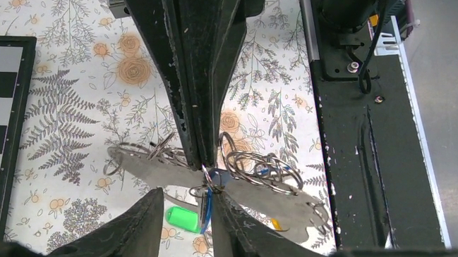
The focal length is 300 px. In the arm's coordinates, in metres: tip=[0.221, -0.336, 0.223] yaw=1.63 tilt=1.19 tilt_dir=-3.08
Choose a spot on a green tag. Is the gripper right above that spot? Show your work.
Green tag: at (181, 217)
Spot straight below the gripper: (186, 231)
Error right in the picture ≈ -0.005 m
Error up in the picture ≈ 0.015 m
Picture right, in the arm's axes = (cos(yaw), sin(yaw)) = (cos(1.63), sin(1.63)) = (-0.059, 0.998)
Picture up, in the arm's axes = (-sin(yaw), cos(yaw)) = (-0.998, -0.059)
Move = error right × picture right + error up × picture up = -0.005 × (-0.059, 0.998) + 0.015 × (-0.998, -0.059) = (-0.015, -0.006) m
Target = tip + move = (0.221, -0.336) + (-0.015, -0.006) = (0.206, -0.342) m
Distance to move = √((-0.015)² + (-0.006)²) = 0.016 m
Lined up (within 0.02 m)? 0.016 < 0.02, so yes
